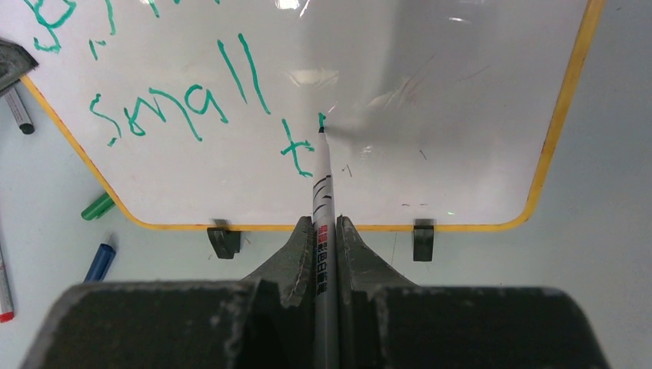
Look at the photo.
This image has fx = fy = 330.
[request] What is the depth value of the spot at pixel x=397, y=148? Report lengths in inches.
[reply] 7.9 in
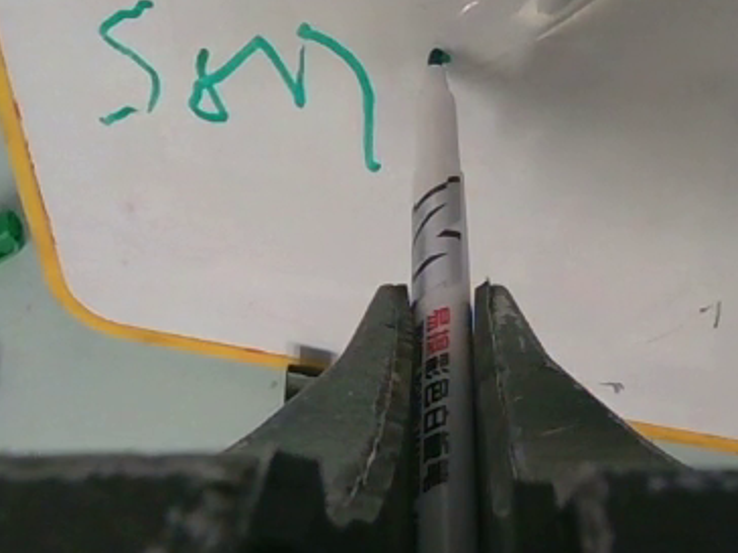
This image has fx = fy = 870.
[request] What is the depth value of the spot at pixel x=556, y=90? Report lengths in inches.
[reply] 7.3 in
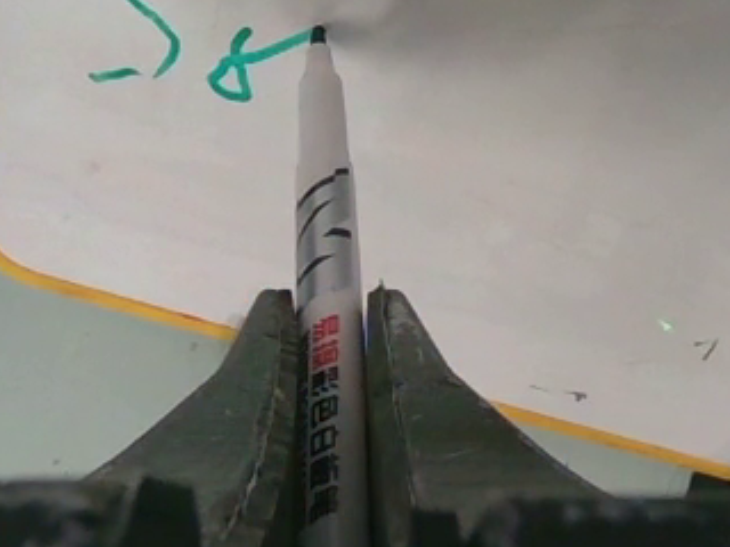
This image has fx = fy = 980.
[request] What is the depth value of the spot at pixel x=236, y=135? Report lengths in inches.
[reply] 8.3 in
